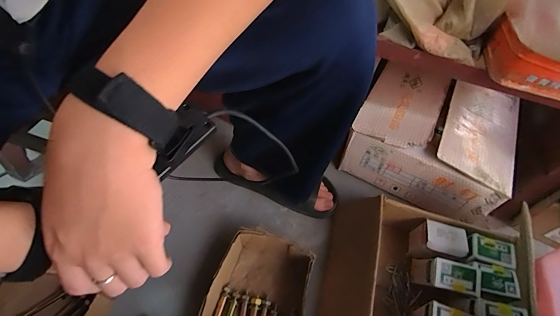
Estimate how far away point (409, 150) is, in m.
0.643
